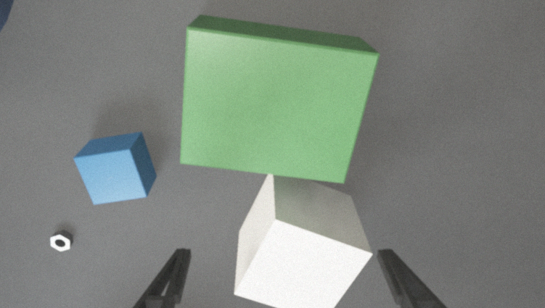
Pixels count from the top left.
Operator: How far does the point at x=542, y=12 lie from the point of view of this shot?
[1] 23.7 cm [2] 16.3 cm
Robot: 2
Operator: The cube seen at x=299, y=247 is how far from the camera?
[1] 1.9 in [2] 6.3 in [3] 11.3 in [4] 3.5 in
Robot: 2
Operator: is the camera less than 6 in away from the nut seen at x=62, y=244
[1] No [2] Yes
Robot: 1
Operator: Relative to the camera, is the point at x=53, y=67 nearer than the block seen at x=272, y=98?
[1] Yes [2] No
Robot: 2
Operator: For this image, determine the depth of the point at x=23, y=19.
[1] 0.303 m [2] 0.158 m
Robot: 2
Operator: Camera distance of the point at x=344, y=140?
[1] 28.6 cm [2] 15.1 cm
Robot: 2
